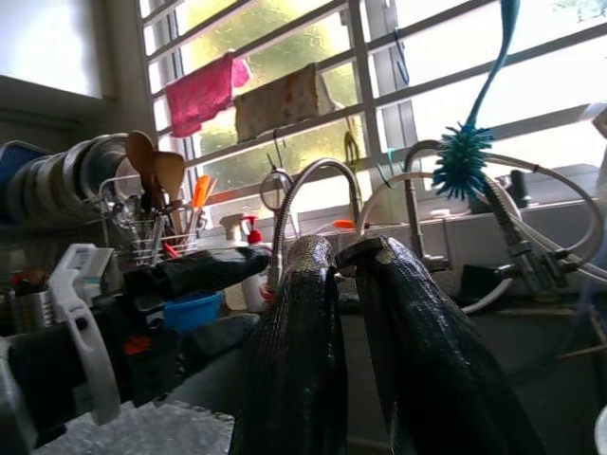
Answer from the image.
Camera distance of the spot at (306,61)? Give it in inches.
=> 31.5 inches
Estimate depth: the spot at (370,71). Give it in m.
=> 0.697 metres
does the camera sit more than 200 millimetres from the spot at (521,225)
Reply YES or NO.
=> YES
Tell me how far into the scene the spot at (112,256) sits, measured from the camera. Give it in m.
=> 0.259 metres
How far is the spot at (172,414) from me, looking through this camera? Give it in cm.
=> 23.8 centimetres
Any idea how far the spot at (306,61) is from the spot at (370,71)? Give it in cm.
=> 16.8 centimetres
